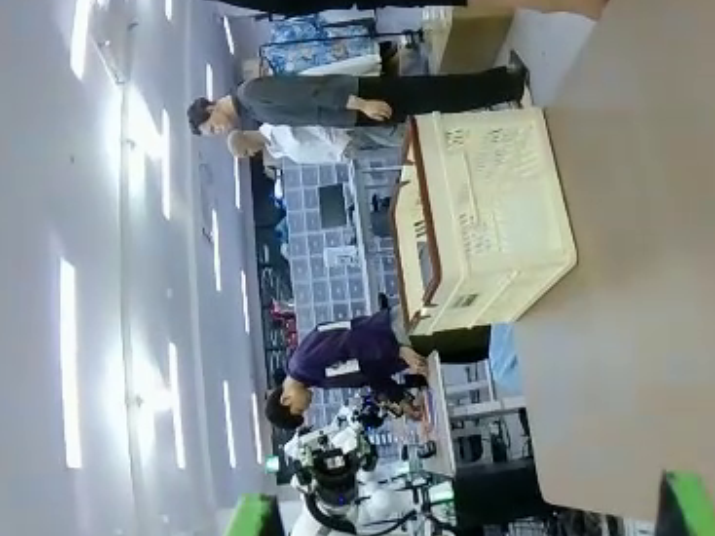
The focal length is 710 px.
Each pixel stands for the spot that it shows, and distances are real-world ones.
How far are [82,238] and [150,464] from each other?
60.24 inches

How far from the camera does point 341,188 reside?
19.835 ft

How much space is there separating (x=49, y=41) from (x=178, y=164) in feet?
7.300

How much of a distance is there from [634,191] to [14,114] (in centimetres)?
289.6

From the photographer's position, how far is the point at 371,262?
19.327 ft

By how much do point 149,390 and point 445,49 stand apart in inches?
118.60

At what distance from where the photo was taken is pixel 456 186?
936 millimetres

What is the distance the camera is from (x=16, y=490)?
246.3 cm

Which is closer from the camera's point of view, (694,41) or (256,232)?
(694,41)

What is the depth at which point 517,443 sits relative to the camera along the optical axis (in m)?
3.666

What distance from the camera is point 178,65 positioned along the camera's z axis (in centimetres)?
578.4

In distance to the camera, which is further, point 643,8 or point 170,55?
point 170,55

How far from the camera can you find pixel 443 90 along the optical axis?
3.271 m

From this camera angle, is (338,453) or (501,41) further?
(501,41)

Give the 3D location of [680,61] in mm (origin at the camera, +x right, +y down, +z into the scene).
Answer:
(293, -191, 581)

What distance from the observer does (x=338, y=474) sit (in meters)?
1.283

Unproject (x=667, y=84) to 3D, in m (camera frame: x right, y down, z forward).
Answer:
(0.293, -0.177, 0.615)

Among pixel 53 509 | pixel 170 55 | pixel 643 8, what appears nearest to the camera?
pixel 643 8

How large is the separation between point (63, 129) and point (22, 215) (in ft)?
2.537

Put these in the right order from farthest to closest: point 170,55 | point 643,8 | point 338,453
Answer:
point 170,55, point 338,453, point 643,8

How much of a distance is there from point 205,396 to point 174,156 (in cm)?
192.1

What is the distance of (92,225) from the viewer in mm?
3856

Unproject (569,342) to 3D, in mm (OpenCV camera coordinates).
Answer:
(308, 108, 991)
